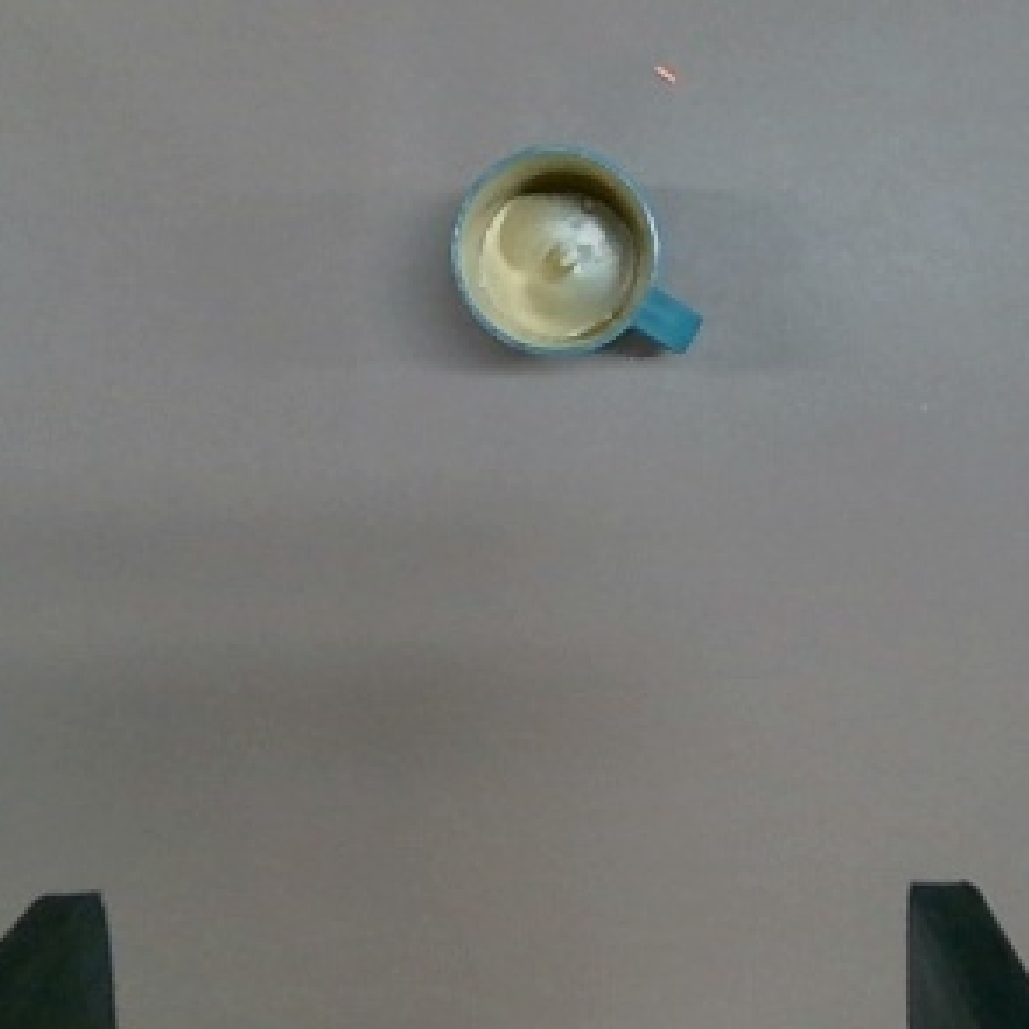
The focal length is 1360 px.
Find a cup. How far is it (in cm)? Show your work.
Pixel: (558, 239)
Endpoints: (571, 147), (577, 350)
Size in pixels = sqrt((577 - 571)^2 + (350 - 147)^2) = 203 px
Actual size ≈ 9.4 cm
Depth = focal length * actual size / size in pixels = 1360 * 9.4 / 203 = 63.0 cm
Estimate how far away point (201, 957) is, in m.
0.65
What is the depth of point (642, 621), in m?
0.64
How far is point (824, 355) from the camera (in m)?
0.63
